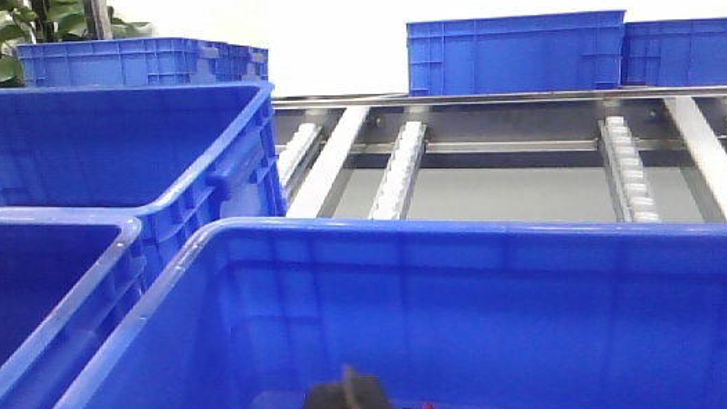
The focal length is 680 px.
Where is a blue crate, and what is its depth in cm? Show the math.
Location: (539, 53)
Edges: (410, 58), (621, 49)
Size in pixels = √((621 − 410)² + (58 − 49)²) = 211 px
Real size ≈ 41.5 cm
Depth = focal length × real size ÷ size in pixels = 680 × 41.5 ÷ 211 = 133.7 cm
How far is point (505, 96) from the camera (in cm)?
108.4
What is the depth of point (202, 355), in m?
0.470
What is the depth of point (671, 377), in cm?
47.2
